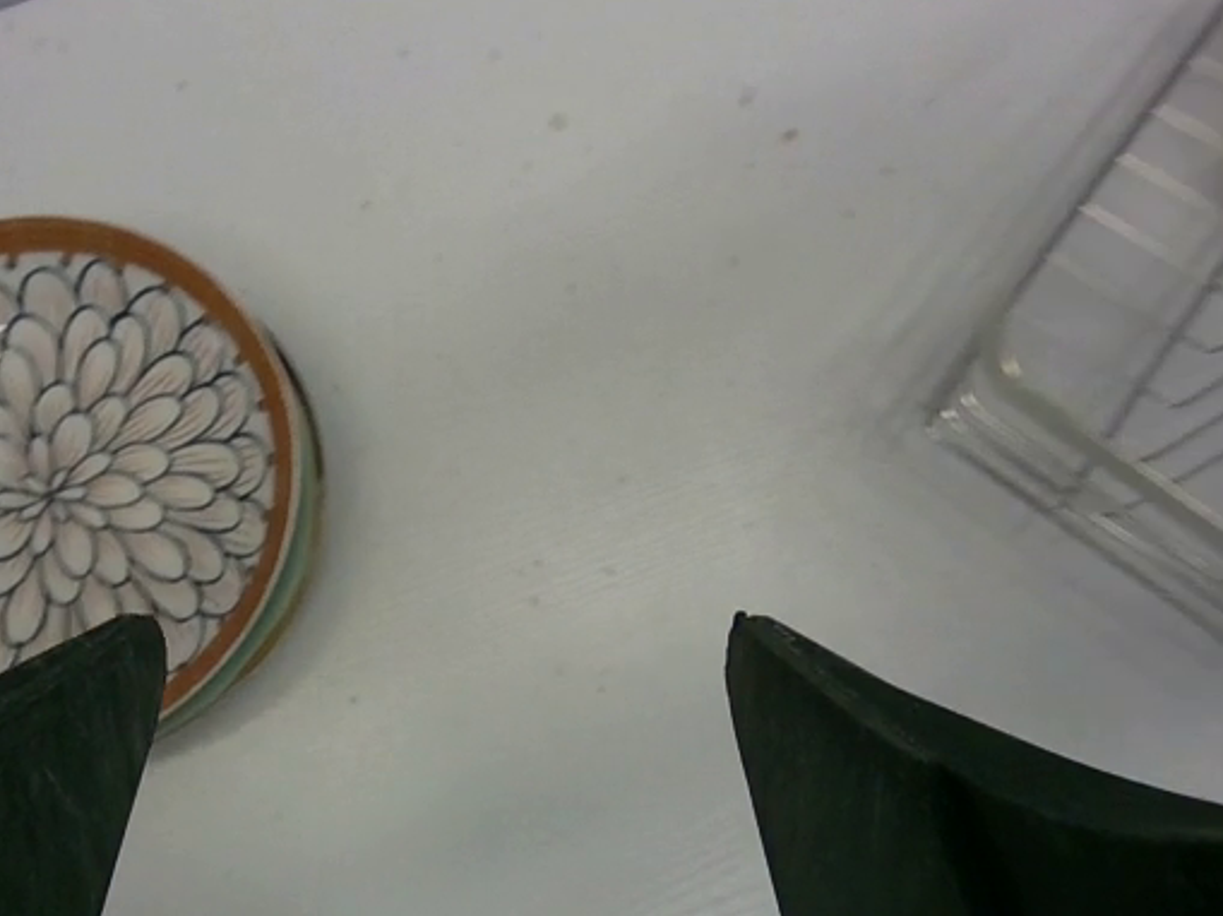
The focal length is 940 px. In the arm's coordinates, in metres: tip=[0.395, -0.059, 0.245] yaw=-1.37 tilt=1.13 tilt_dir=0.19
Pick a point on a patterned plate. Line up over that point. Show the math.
Patterned plate: at (25, 438)
Spot straight below the gripper: (465, 715)
Error right in the image ≈ -0.167 m
Error up in the image ≈ 0.101 m
Image right, in the arm's axes = (cos(yaw), sin(yaw)) = (cos(-1.37), sin(-1.37)) = (0.199, -0.980)
Image up, in the arm's axes = (-sin(yaw), cos(yaw)) = (0.980, 0.199)
Move = error right × image right + error up × image up = -0.167 × (0.199, -0.980) + 0.101 × (0.980, 0.199) = (0.066, 0.184) m
Target = tip + move = (0.395, -0.059) + (0.066, 0.184) = (0.461, 0.125) m
Length of the move = √(0.066² + 0.184²) = 0.195 m
Lined up to begin with (within 0.02 m)? 0.195 ≥ 0.02, so no
